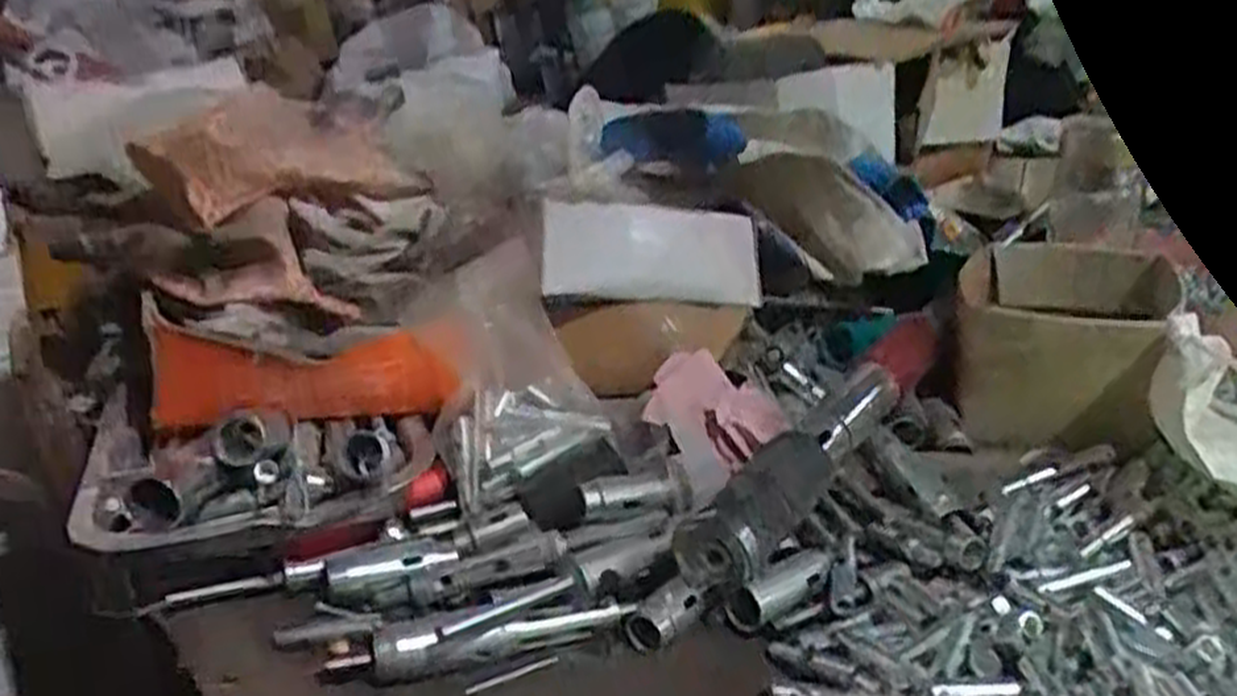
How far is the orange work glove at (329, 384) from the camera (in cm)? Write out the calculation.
Edge pixels: (153, 377), (459, 377)
Physical size ~ 16.5 cm
Size in the image = 459 - 153 = 306 px
Focal length ~ 1040 px
Depth = focal length * physical size / size in the image = 1040 * 16.5 / 306 = 56.1 cm
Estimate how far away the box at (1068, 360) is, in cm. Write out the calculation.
Edge pixels: (958, 302), (1182, 302)
Physical size ~ 15.6 cm
Size in the image = 1182 - 958 = 224 px
Depth = focal length * physical size / size in the image = 1040 * 15.6 / 224 = 72.4 cm
